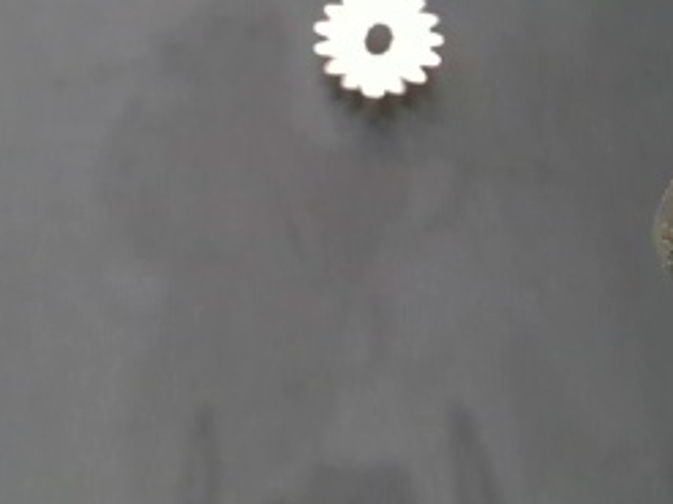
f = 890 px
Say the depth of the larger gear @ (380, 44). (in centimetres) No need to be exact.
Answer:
roughly 39 cm
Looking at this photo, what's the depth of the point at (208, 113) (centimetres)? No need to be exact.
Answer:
roughly 41 cm
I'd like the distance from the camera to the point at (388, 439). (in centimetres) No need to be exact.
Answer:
roughly 38 cm
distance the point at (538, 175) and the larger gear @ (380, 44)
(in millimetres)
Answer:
roughly 91 mm
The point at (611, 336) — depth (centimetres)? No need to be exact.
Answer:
roughly 39 cm
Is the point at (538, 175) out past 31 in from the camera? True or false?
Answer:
false
